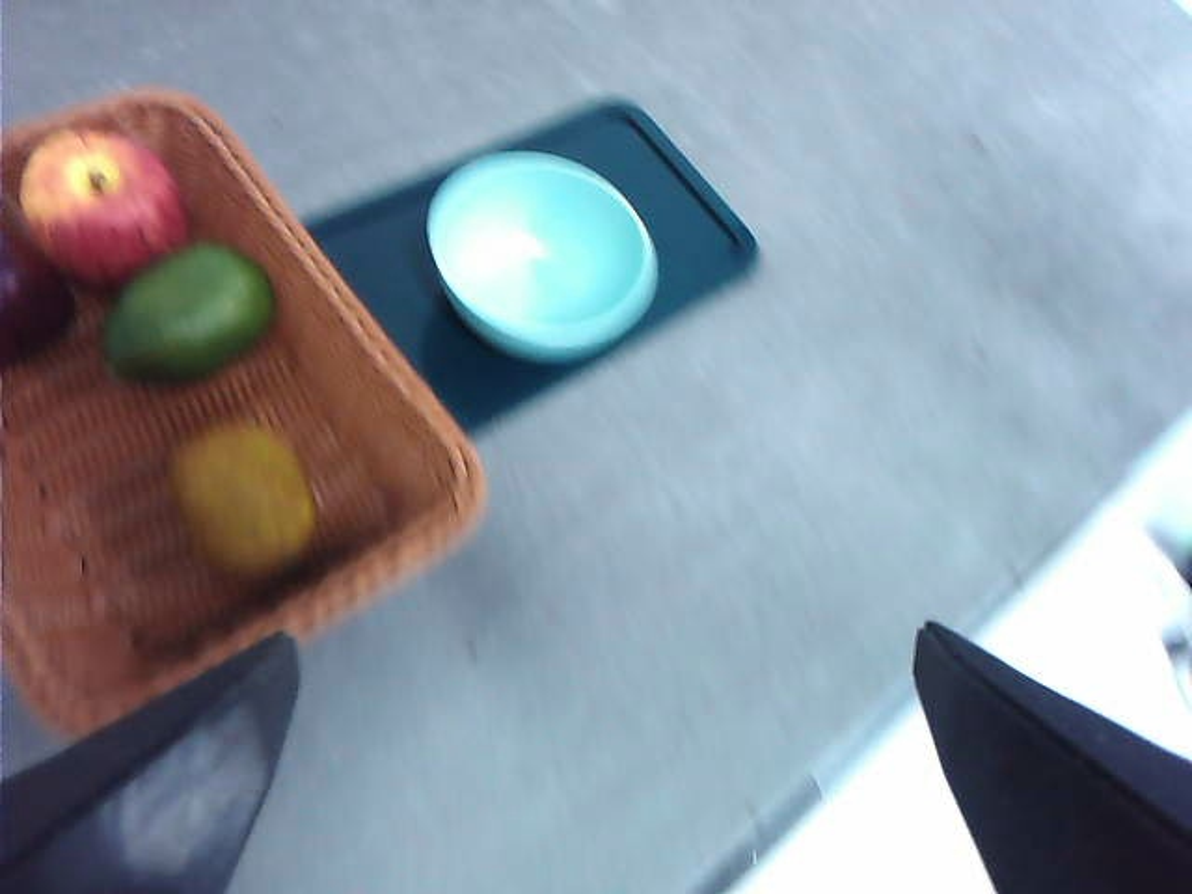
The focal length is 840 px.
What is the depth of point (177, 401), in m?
0.423
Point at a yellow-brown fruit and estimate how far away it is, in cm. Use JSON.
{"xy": [244, 498], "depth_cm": 36.4}
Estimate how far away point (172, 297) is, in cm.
39.1
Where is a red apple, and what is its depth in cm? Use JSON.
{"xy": [99, 202], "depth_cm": 38.4}
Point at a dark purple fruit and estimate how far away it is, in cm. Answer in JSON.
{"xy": [28, 298], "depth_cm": 38.7}
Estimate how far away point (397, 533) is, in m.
0.408
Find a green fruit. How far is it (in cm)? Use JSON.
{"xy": [187, 310], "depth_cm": 39.2}
